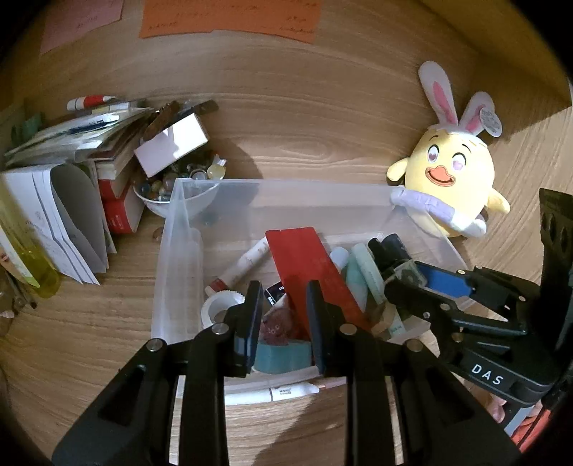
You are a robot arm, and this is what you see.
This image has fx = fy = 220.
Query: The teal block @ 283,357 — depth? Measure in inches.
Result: 4.7 inches
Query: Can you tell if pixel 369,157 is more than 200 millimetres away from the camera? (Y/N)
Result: Y
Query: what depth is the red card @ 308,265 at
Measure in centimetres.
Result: 19.3 centimetres
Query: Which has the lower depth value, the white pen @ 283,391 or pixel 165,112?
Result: the white pen @ 283,391
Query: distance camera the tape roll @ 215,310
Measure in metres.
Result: 0.150 metres
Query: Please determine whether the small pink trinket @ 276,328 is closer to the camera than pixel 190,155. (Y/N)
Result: Y
